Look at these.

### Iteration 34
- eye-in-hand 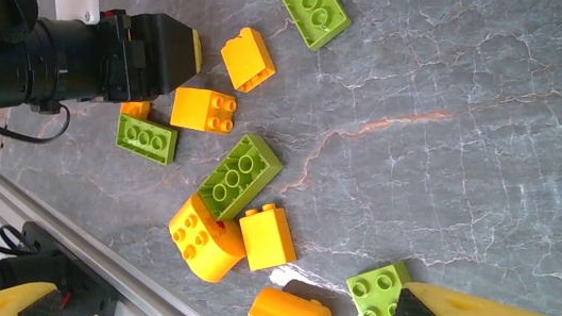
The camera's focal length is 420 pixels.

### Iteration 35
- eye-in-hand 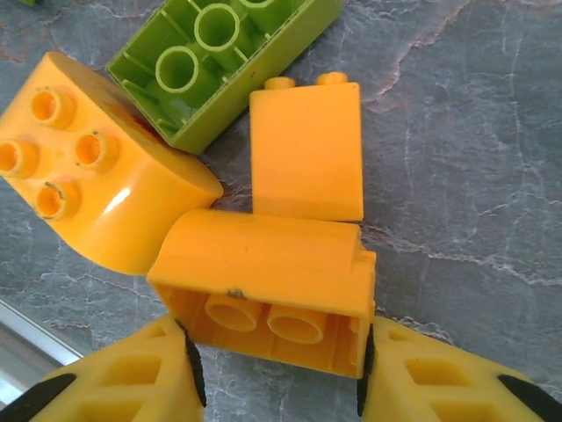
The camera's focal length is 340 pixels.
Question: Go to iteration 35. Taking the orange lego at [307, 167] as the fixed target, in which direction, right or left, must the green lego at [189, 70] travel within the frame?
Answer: Right.

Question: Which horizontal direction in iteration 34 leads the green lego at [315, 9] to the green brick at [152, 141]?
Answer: Left.

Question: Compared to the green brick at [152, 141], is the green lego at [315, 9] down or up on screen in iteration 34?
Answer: Up.

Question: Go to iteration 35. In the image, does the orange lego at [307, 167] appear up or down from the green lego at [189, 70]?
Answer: Down.

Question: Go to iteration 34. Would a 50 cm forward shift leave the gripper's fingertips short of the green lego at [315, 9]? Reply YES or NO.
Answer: NO.

